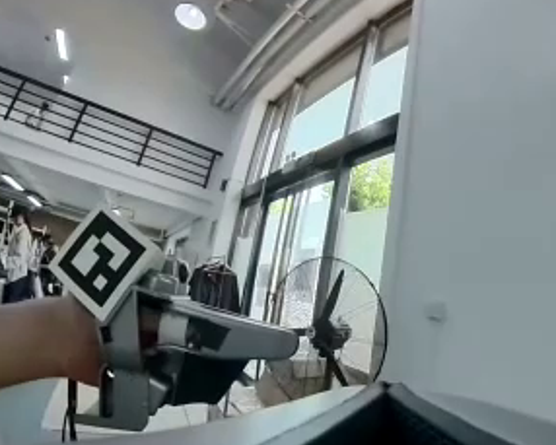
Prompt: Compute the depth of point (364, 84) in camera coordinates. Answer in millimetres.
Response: 2750

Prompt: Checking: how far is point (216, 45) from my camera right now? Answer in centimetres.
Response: 526.4

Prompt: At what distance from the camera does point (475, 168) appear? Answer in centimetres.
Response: 113.3

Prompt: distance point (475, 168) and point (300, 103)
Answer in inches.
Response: 134.4

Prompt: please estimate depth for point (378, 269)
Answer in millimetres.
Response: 1926

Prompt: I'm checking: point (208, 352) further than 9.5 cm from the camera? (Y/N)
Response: Y.

